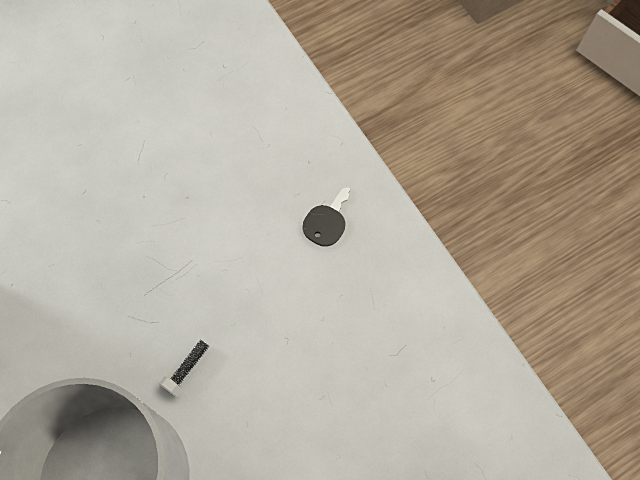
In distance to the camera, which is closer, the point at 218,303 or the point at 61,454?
the point at 61,454

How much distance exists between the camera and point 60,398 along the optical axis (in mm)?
382

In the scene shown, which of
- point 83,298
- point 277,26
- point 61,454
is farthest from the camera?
point 277,26

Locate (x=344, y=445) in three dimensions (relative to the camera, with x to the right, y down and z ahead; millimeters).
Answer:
(14, 121, 433)

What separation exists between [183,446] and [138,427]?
2.9 centimetres

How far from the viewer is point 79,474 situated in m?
0.421

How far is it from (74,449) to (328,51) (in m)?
0.999

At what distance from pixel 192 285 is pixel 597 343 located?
0.833 m

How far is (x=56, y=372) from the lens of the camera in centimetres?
44.5

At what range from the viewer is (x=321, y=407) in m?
0.441

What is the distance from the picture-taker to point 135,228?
1.575ft

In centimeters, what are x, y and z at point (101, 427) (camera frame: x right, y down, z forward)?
(-12.8, 11.0, 43.0)

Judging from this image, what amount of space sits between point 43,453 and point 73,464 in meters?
0.018

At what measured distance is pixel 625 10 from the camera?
51.97 inches

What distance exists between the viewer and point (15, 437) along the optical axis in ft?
1.225

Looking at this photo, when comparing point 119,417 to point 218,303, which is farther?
point 218,303

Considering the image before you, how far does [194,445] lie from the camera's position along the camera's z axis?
1.415 ft
